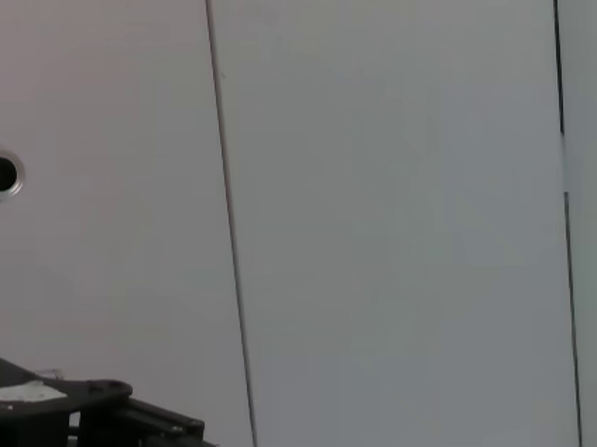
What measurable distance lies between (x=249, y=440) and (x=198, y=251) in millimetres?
195

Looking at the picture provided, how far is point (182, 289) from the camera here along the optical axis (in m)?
0.800

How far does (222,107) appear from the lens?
2.657ft

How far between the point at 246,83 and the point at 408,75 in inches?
7.21

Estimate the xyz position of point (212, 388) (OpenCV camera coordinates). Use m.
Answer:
(-0.083, 0.159, 0.816)

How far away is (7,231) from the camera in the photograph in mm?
726

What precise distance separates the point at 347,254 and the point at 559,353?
30.0 centimetres

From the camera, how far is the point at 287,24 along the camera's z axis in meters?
0.837

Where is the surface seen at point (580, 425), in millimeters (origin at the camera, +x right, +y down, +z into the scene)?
(328, 235, 1007)

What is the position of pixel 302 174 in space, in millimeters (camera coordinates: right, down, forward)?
(4, -49, 851)

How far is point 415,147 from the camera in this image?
90.5 centimetres

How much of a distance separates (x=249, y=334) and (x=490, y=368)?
0.964 feet

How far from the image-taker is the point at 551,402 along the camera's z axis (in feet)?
3.261

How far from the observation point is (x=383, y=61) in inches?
34.82

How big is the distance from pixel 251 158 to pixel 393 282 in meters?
0.205

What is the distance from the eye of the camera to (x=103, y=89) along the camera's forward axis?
2.478ft

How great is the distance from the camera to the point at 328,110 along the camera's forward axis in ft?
2.823

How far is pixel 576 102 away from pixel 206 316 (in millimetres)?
466
